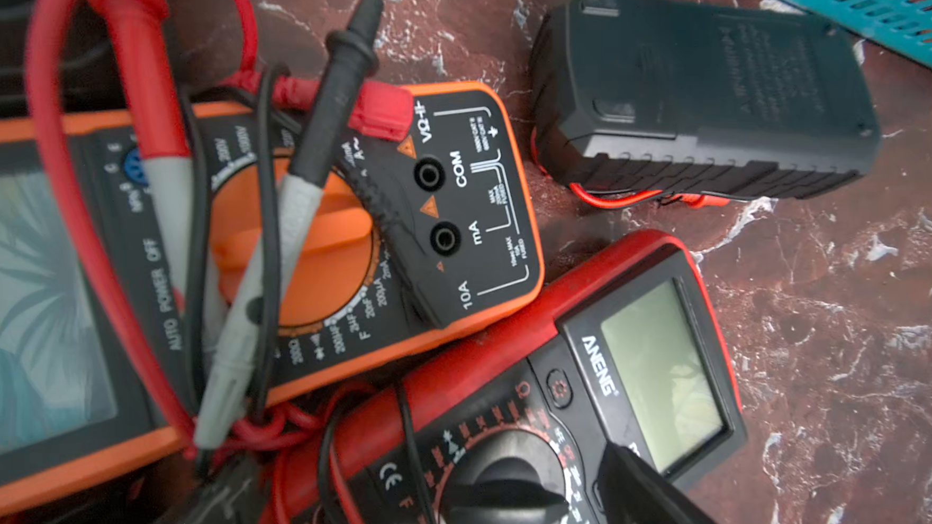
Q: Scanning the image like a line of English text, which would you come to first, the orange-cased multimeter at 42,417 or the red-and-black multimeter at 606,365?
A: the orange-cased multimeter
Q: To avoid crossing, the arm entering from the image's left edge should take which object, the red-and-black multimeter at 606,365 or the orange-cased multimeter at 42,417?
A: the orange-cased multimeter
